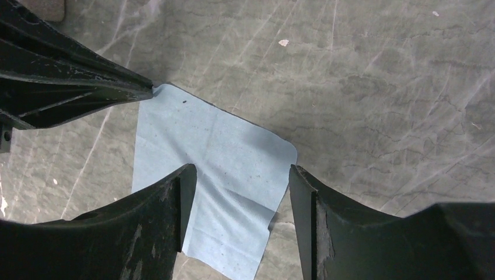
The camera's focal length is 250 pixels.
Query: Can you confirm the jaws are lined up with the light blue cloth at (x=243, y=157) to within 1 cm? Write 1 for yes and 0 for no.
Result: 0
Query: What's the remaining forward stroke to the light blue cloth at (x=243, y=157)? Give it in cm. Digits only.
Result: 2.4
